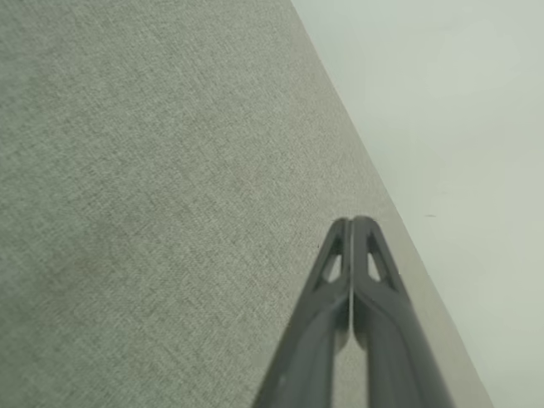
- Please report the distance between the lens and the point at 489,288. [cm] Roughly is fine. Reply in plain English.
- The camera is separated from the point at 489,288 by 64cm.
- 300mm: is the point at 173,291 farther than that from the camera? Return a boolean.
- false
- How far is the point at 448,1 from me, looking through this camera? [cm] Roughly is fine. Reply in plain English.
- The distance from the camera to the point at 448,1 is 49cm.
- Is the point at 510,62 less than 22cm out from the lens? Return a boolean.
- false
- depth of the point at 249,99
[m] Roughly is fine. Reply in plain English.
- From the lens, the point at 249,99 is about 0.31m away.
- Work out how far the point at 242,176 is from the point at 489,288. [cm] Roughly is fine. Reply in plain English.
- The distance from the point at 242,176 to the point at 489,288 is 57cm.
